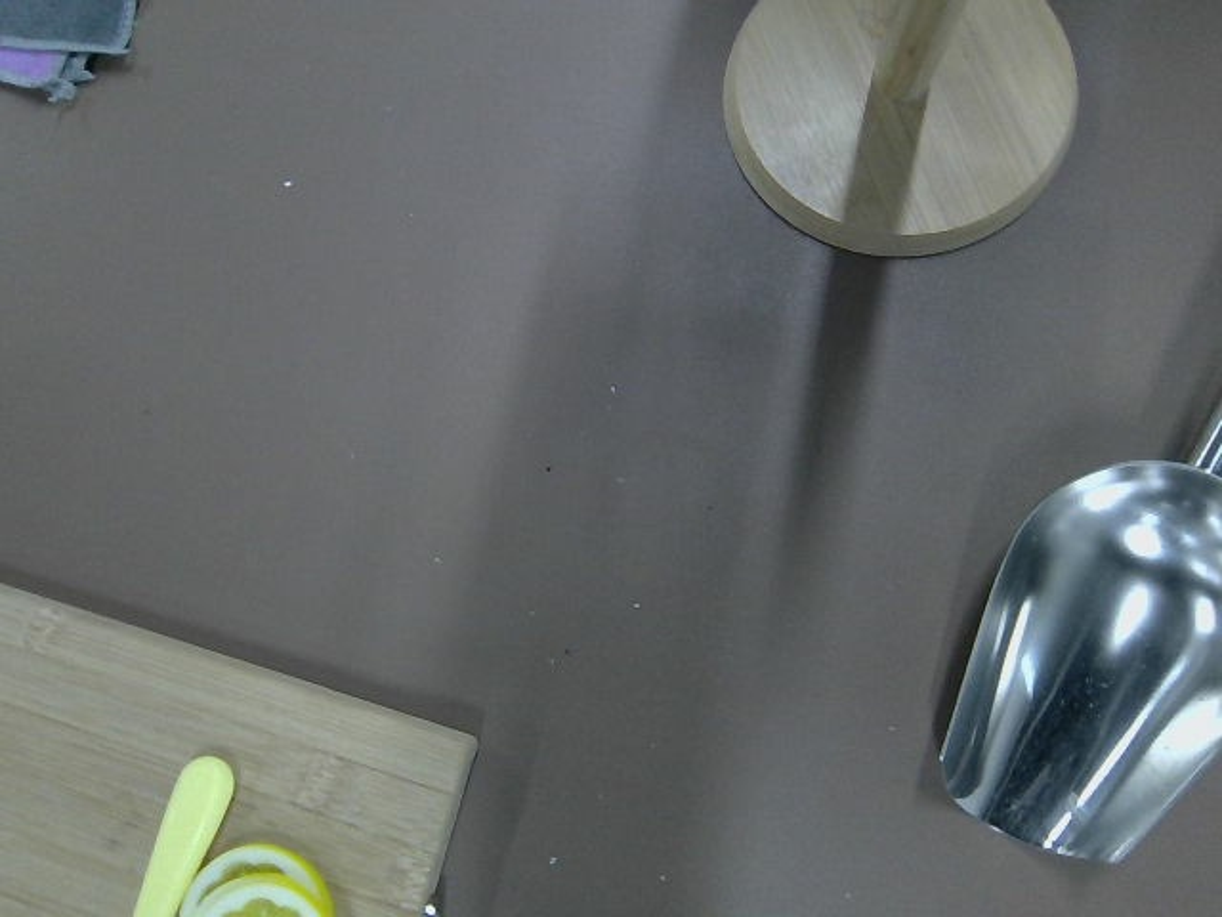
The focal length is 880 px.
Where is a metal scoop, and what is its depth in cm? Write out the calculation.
Location: (1089, 660)
Edge pixels: (1050, 849), (1166, 463)
Size in the image = √((1166 - 1050)² + (849 - 463)²) = 403 px
Physical size ≈ 14.8 cm
Depth = focal length · physical size / size in the image = 880 · 14.8 / 403 = 32.3 cm
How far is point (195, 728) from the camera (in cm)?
35.2
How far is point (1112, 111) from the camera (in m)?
0.386
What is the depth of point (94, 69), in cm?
43.7
